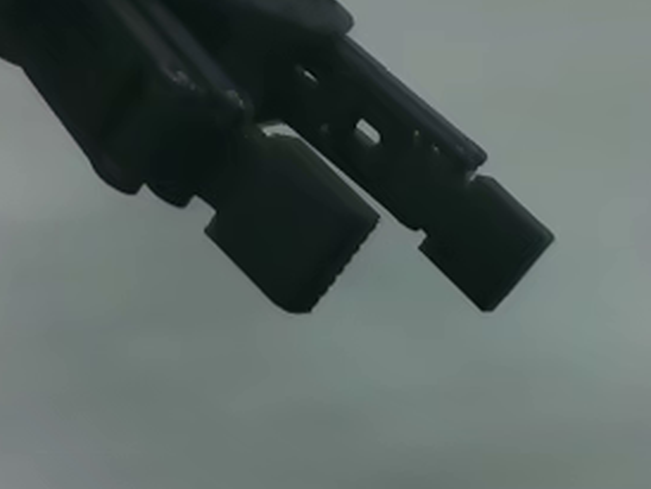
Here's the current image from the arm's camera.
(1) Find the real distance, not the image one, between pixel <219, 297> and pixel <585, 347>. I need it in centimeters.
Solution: 10.4 cm.
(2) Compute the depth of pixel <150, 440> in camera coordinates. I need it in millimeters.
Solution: 361 mm.
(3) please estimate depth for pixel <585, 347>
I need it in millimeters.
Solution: 392 mm.
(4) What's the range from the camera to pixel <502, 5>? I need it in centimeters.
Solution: 57.7 cm.
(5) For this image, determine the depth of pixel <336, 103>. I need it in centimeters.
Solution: 28.8 cm.
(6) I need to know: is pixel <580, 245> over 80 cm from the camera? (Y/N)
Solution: N.
